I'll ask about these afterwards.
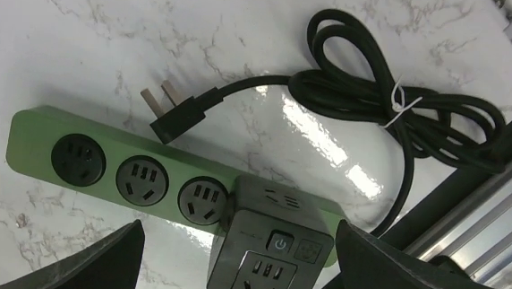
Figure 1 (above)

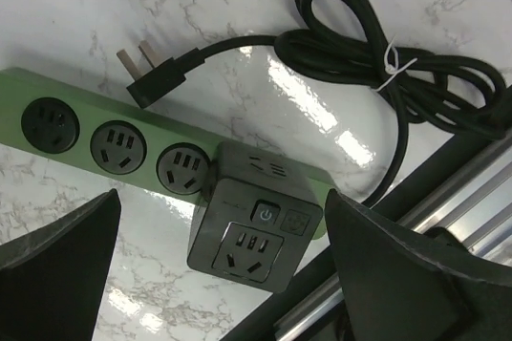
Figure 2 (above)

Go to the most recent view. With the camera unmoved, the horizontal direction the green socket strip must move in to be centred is right.
